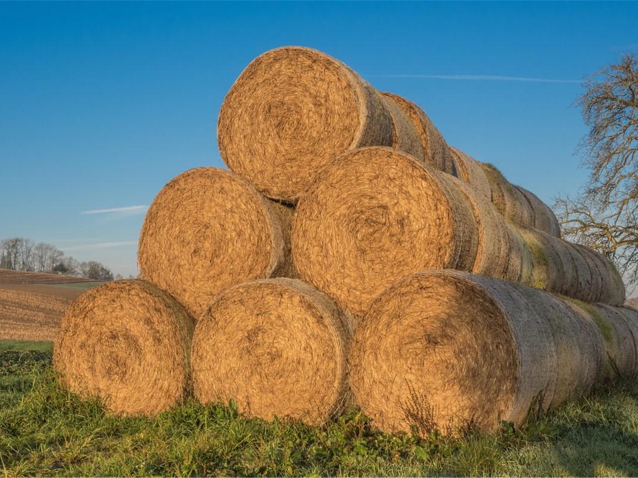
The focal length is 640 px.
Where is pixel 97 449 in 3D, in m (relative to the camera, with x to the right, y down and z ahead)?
(-1.93, 1.82, 5.50)

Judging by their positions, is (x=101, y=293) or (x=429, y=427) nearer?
(x=429, y=427)

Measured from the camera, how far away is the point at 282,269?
660 cm

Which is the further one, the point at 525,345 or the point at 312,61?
the point at 312,61

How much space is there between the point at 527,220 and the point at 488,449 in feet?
19.7

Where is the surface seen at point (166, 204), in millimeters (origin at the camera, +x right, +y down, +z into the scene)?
(-1700, -380, 7069)

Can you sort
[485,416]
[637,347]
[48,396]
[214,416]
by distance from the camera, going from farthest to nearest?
[637,347], [48,396], [214,416], [485,416]

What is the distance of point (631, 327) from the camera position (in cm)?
930

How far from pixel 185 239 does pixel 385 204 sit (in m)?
2.32

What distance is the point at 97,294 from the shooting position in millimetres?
7130

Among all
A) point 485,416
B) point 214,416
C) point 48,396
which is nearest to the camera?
point 485,416

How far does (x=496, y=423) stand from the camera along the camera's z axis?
5.05m

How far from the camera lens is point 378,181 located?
5.97 m

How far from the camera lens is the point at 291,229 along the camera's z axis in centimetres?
645

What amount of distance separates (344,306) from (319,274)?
1.30 ft

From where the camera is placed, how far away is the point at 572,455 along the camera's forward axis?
4713mm

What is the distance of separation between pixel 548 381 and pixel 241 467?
2.78 meters

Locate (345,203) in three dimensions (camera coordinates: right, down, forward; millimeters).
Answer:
(252, -340, 6110)

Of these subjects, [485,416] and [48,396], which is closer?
[485,416]

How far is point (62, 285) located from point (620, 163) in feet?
83.1

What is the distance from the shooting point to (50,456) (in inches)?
209

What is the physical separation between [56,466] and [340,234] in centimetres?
314

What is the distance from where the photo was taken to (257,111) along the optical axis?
274 inches
